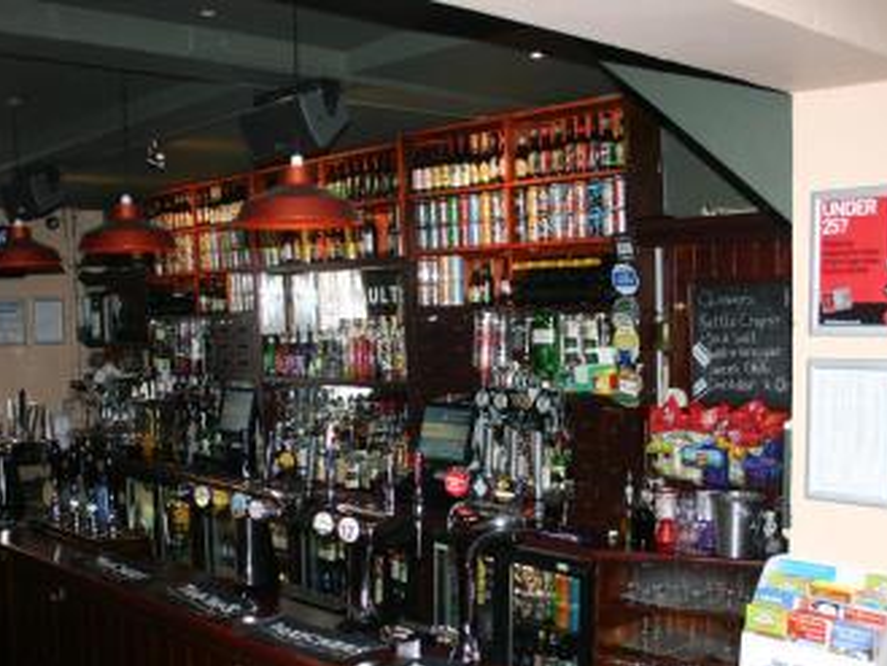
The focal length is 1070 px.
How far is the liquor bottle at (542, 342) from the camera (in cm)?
530.1
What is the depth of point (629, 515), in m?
4.289
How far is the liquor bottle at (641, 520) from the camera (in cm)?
411.7
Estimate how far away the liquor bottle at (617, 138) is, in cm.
506.2
